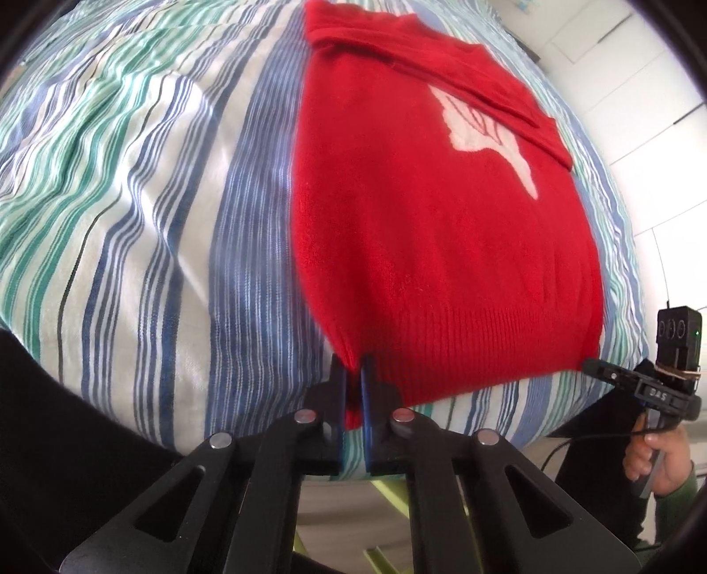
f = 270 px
Between the spot at (395, 71) and the spot at (336, 451), the one more in the foreground is the spot at (336, 451).
Between the spot at (559, 370) and the spot at (262, 149), the one more in the foreground is the spot at (262, 149).
Between the spot at (130, 321) and the spot at (336, 458), the one more in the foreground is the spot at (336, 458).
Going straight from the spot at (336, 458) to the spot at (481, 349) covers 11.1 cm.
In camera coordinates, the spot at (481, 349) has a depth of 14.2 cm.
The distance of the spot at (262, 149) from the spot at (130, 321) is about 11.2 cm.
The direct distance between the spot at (559, 370) and the spot at (336, 451) works out to 21.4 cm.
